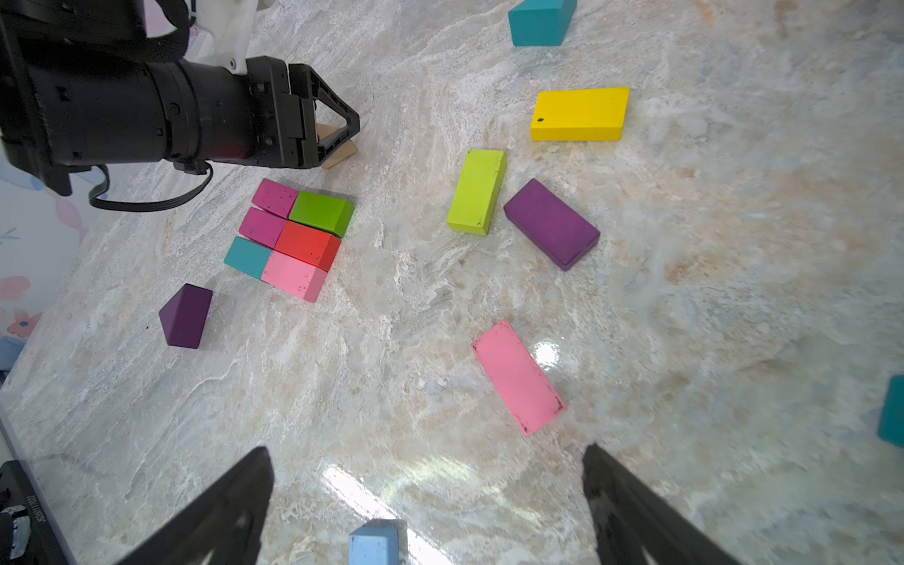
Given the gripper's current pointing direction, how far ahead of the fingertips is the loose pink brick? (in mm) Answer in JSON.
Answer: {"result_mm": 86}
does the tool need to go right to center on the loose pink brick
Answer in JSON.
Answer: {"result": true}
